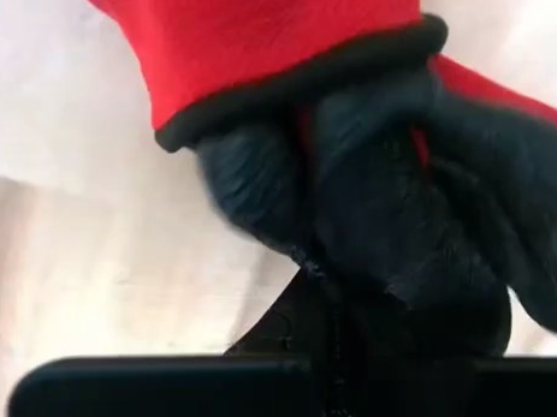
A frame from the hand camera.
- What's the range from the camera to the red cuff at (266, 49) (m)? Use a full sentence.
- Looking through the camera, the red cuff at (266, 49) is about 0.07 meters away.
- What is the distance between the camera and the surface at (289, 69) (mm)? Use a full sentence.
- Seen from the camera, the surface at (289, 69) lies at a depth of 73 millimeters.
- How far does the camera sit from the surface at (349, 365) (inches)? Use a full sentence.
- From where the picture was taken, the surface at (349, 365) is about 3 inches away.
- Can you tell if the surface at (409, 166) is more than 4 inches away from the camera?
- No.
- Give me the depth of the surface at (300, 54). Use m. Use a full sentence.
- The depth of the surface at (300, 54) is 0.07 meters.
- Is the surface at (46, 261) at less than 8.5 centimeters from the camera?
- No.
